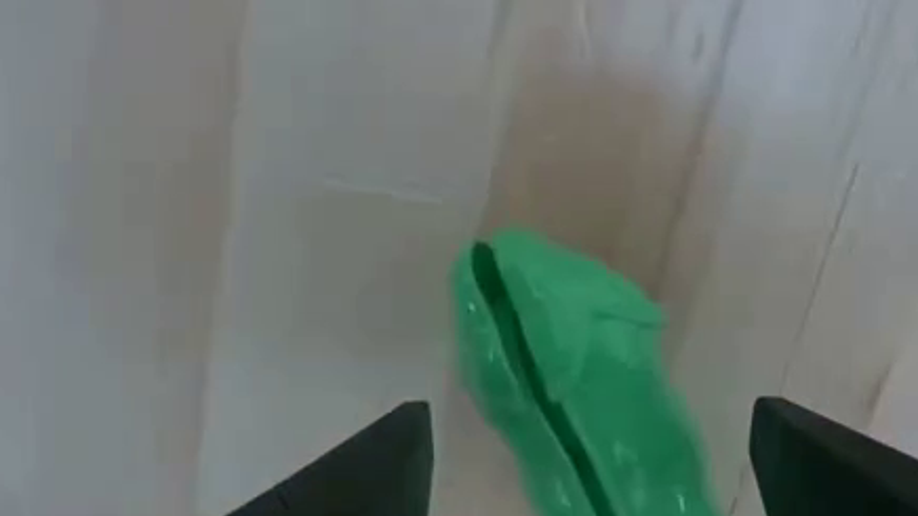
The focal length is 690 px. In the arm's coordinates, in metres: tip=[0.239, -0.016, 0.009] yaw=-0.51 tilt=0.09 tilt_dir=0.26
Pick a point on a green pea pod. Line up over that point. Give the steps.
Green pea pod: pixel (588, 420)
Where the gripper would land: (596, 424)
Offset right in the picture ≈ -0.001 m
Offset up in the picture ≈ 0.002 m
Picture right, in the arm's axes = (cos(yaw), sin(yaw)) = (cos(-0.51), sin(-0.51)) = (0.873, -0.488)
Picture up, in the arm's axes = (-sin(yaw), cos(yaw)) = (0.488, 0.873)
Move = offset right · picture right + offset up · picture up = -0.001 · (0.873, -0.488) + 0.002 · (0.488, 0.873) = (0.000, 0.002) m
Target = tip + move = (0.239, -0.016) + (0.000, 0.002) = (0.239, -0.014) m
Distance to move = √(0.000² + 0.002²) = 0.002 m
Already lined up (within 0.02 m)? 0.002 < 0.02, so yes
